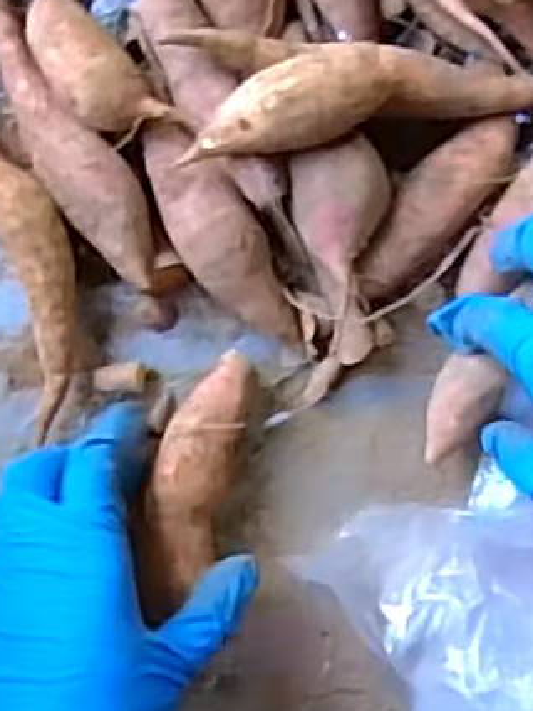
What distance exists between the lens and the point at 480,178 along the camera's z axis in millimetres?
430

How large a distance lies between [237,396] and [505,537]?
11.9 cm

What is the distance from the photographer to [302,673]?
17.68 inches

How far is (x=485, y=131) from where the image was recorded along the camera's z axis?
437mm

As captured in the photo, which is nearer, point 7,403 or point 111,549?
point 111,549

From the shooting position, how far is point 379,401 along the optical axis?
45.4 centimetres

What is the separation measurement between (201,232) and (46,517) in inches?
4.74

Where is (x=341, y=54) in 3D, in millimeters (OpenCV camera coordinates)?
(27, -110, 400)

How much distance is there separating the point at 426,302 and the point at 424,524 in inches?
3.63

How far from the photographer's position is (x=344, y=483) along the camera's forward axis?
453 mm

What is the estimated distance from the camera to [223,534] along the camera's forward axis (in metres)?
0.45

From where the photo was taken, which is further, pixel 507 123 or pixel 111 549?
pixel 507 123

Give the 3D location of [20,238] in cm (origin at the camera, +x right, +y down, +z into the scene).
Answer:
(-9.2, -4.4, 42.3)

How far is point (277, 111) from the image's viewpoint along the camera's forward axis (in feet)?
1.30

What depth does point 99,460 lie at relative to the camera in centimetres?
40.4

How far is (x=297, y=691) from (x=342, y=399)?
0.12 meters

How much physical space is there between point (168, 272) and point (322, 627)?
15.7cm

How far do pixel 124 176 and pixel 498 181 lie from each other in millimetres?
147

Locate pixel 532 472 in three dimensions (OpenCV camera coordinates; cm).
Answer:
(9.9, 4.3, 40.5)

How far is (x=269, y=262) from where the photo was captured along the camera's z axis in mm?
433
